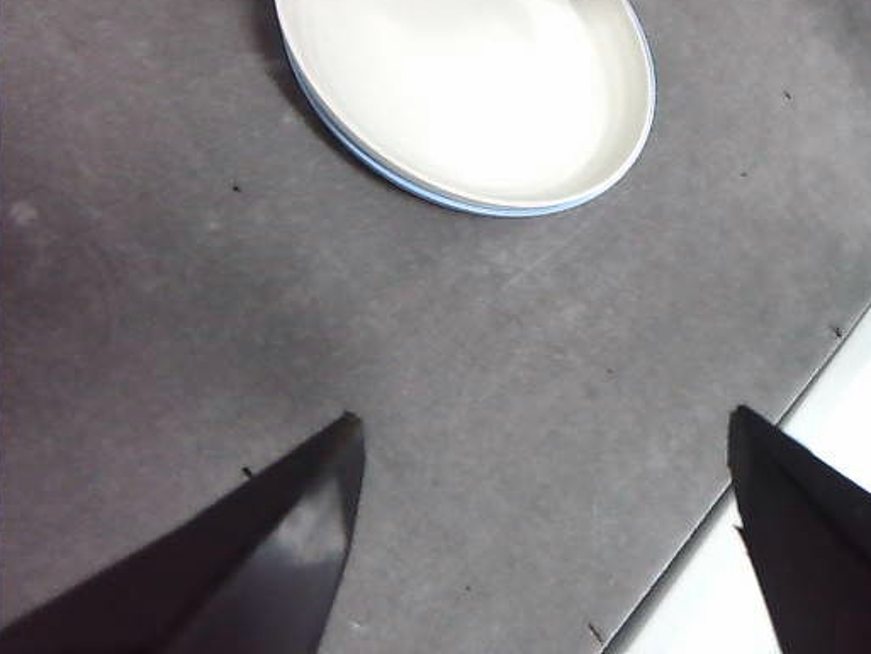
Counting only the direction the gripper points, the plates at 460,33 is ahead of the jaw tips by 0.33 m.
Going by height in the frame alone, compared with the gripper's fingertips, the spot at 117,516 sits lower.
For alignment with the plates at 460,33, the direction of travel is left.
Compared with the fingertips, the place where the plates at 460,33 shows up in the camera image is higher.
